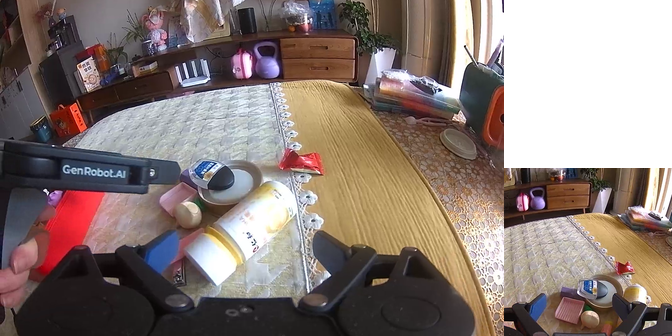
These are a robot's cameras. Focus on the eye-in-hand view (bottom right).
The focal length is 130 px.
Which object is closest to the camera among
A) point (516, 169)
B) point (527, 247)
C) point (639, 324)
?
point (639, 324)

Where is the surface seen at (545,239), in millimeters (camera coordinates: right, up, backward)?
(-129, 39, -396)

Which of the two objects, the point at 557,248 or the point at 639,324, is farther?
the point at 557,248

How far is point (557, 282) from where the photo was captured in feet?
0.901

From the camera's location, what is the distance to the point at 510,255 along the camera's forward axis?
0.328 meters

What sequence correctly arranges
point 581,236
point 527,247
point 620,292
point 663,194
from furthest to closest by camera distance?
point 663,194 > point 581,236 > point 527,247 > point 620,292

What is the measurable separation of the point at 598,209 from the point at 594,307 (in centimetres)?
163.5

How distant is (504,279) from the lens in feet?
0.856

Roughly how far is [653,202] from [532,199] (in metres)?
1.453

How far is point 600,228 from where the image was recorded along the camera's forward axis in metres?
0.480

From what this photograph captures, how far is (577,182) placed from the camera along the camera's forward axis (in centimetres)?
140.7

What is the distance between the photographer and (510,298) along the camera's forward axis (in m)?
0.227

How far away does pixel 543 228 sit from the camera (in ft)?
1.487

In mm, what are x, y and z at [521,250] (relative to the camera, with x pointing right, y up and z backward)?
(-187, 8, -348)

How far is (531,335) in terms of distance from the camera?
52 millimetres

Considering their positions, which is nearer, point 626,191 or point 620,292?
point 620,292

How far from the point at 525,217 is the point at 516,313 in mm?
1713

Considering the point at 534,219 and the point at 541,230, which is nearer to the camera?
the point at 541,230

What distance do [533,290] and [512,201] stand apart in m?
1.705

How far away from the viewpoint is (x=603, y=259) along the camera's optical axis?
13.57 inches

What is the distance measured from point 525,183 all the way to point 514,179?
164 millimetres

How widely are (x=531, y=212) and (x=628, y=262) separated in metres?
1.400

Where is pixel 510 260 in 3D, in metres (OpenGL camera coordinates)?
(-0.201, -0.020, -0.312)
